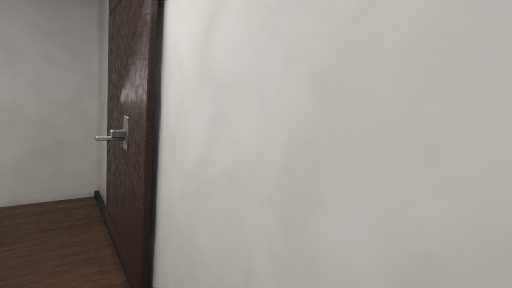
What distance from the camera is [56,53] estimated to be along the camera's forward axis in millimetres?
2732

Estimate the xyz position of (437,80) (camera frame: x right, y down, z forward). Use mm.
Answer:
(272, -95, 386)

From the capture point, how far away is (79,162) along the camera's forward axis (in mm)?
3019

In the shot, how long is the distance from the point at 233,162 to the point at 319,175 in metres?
0.34

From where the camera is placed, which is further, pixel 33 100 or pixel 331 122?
pixel 33 100

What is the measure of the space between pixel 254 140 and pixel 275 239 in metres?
0.27

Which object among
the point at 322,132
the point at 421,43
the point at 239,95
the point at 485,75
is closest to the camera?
the point at 485,75

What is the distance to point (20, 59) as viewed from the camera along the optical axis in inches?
101.25

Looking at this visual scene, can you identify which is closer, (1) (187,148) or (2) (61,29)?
(1) (187,148)

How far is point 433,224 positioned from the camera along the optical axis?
1.288 ft

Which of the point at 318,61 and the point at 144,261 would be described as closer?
the point at 318,61

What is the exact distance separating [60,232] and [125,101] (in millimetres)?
1487

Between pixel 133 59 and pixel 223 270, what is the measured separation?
1.31m

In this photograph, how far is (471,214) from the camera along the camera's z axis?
0.36 m

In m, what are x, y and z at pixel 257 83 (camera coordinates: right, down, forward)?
(0.004, -0.170, 0.725)

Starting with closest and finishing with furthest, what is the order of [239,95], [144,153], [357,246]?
1. [357,246]
2. [239,95]
3. [144,153]

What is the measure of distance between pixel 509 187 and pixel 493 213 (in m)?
0.04

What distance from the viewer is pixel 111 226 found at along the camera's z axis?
7.263 feet

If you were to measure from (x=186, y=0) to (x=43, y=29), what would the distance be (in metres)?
2.49

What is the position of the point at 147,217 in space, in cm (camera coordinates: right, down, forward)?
(-60.5, 41.0, 143.8)

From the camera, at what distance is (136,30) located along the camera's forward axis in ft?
4.87

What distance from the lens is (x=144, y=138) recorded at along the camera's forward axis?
1380mm

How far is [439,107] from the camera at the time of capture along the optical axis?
385 millimetres
